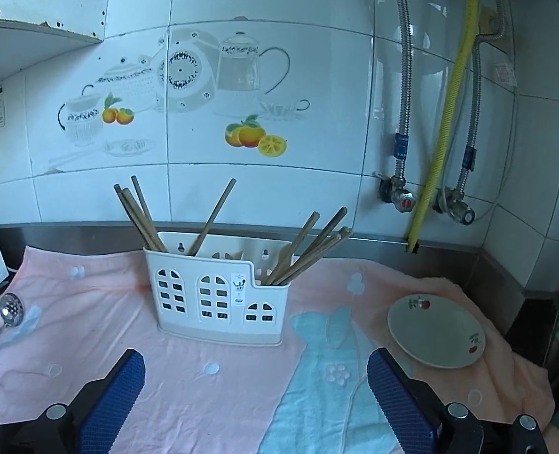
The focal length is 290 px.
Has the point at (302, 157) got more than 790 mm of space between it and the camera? no
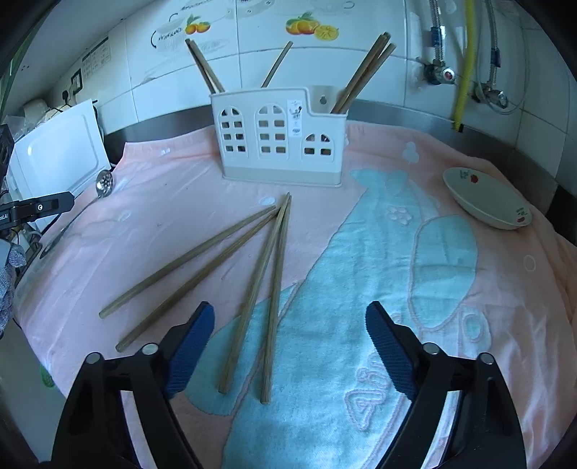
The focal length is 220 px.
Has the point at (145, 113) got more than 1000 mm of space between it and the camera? no
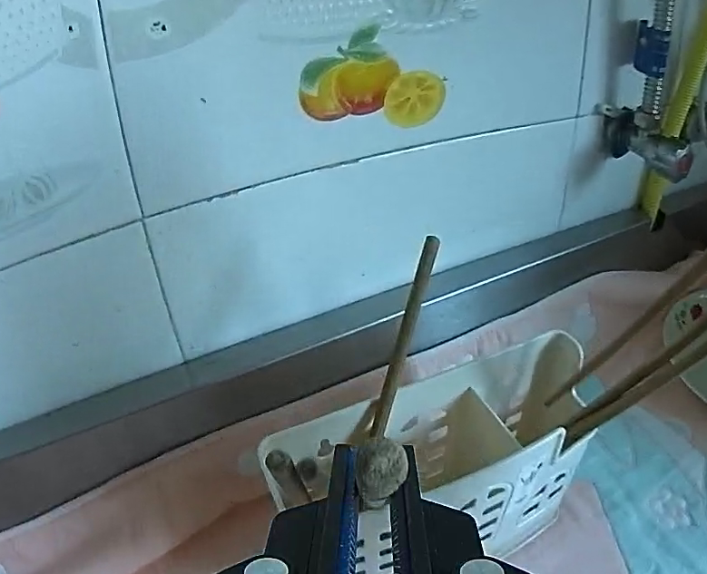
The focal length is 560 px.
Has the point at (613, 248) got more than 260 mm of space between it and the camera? yes
